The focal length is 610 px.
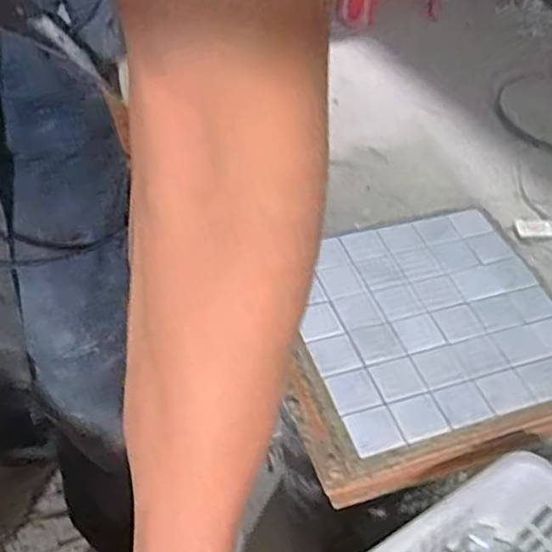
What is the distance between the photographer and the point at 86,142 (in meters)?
0.465

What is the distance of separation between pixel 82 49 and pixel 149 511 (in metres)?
0.307

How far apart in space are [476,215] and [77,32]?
1.723 feet

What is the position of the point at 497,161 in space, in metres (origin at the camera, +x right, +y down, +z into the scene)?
(0.594, -0.293, 1.669)

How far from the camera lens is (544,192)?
1.519 metres

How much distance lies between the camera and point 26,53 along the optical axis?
1.376 ft

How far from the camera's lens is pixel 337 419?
0.572m

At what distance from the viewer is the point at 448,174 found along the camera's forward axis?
1.692 meters

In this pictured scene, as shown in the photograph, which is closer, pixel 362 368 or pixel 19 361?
pixel 19 361

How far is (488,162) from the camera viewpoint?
5.505ft

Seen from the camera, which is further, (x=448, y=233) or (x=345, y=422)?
(x=448, y=233)

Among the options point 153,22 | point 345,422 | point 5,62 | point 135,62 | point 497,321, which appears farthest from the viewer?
point 497,321

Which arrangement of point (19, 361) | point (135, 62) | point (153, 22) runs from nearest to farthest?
point (153, 22) → point (135, 62) → point (19, 361)

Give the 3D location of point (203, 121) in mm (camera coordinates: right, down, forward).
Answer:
(-23, -48, 216)

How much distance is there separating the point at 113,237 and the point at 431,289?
14.93 inches

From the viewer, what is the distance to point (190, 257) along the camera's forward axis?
24.0cm

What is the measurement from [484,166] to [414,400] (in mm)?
1237

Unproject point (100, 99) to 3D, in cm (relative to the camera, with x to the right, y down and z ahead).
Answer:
(-11.8, -11.5, 45.9)

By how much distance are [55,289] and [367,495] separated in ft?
1.186

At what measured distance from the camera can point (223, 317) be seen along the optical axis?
0.236 meters

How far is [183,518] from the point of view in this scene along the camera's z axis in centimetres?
25.4

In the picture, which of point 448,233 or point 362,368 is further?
point 448,233

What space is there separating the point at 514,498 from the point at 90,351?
45.2 centimetres
